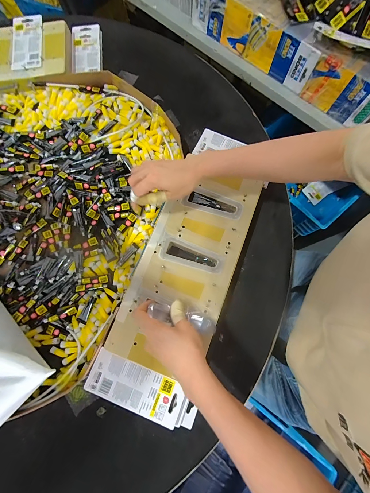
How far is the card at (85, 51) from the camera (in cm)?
54.9
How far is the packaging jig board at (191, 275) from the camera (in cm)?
38.6
